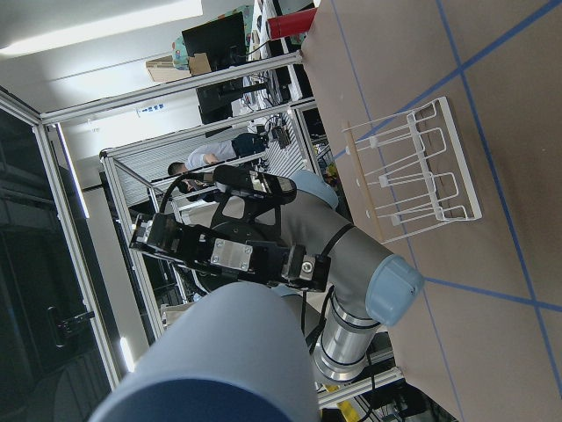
The point at (x=423, y=176) closer than the point at (x=553, y=96)? -> nope
Which is farther out, the point at (x=333, y=128) or the point at (x=473, y=401)? Tell me briefly. -> The point at (x=333, y=128) is further.
Depth to the point at (x=117, y=99), please. Round it. Tell me briefly. -> Roughly 132 centimeters from the viewpoint.
Tell me by how much the point at (x=320, y=79) is farther from the camera than the point at (x=452, y=309). Round it. Tell me briefly. -> About 41 centimeters further away.
The point at (x=553, y=96) is how far from the point at (x=333, y=128)? Round it. Tell me briefly. -> The distance is about 88 centimeters.
